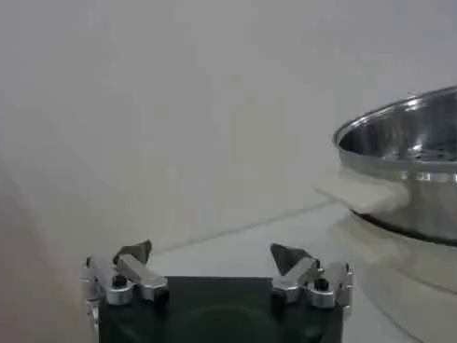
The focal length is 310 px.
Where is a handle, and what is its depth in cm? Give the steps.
Pixel: (369, 194)
Edges: (318, 181), (405, 204)
Size in pixels = √((405 − 318)² + (204 − 181)²) = 90 px
Actual size ≈ 8.0 cm
Depth = focal length × actual size / size in pixels = 310 × 8.0 / 90 = 27.6 cm
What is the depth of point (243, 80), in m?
0.596
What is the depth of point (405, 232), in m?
0.274
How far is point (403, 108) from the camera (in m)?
0.417
